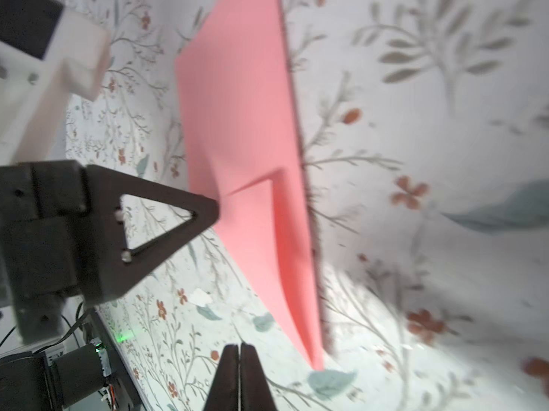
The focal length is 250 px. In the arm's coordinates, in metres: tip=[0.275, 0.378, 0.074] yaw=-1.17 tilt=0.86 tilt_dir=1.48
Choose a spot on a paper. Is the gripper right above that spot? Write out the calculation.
Paper: pixel (230, 67)
Where the gripper would land: (311, 310)
Offset right in the picture ≈ -0.055 m
Offset up in the picture ≈ 0.131 m
Picture right, in the arm's axes = (cos(yaw), sin(yaw)) = (cos(-1.17), sin(-1.17)) = (0.390, -0.921)
Picture up, in the arm's axes = (-sin(yaw), cos(yaw)) = (0.921, 0.390)
Move = offset right × picture right + offset up × picture up = -0.055 × (0.390, -0.921) + 0.131 × (0.921, 0.390) = (0.099, 0.102) m
Target = tip + move = (0.275, 0.378) + (0.099, 0.102) = (0.374, 0.480) m
Length of the move = √(0.099² + 0.102²) = 0.142 m
Lined up (within 0.02 m)? 0.142 ≥ 0.02, so no
